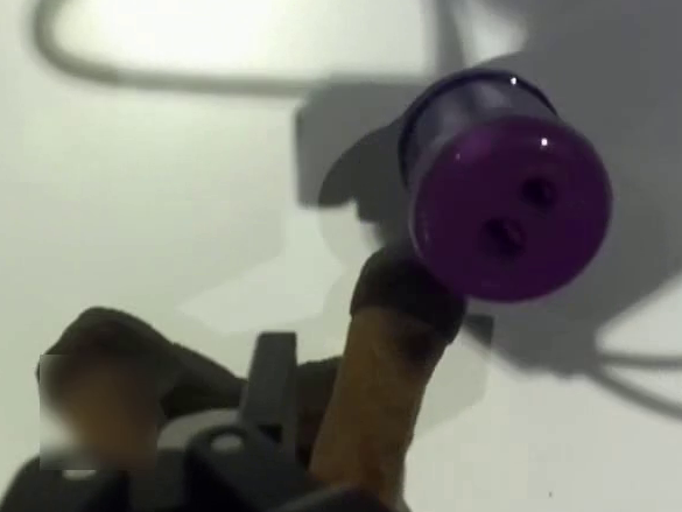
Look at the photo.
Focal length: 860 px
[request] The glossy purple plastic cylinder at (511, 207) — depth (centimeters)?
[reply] It's about 18.3 cm away.
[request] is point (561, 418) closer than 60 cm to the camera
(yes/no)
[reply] Yes
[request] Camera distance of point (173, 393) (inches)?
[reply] It's roughly 10.1 in from the lens.
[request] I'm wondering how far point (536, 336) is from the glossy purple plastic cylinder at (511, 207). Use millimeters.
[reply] About 91 mm apart.
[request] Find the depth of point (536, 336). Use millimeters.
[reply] 263 mm, roughly.
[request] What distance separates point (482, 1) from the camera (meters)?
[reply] Somewhere near 0.224 m.
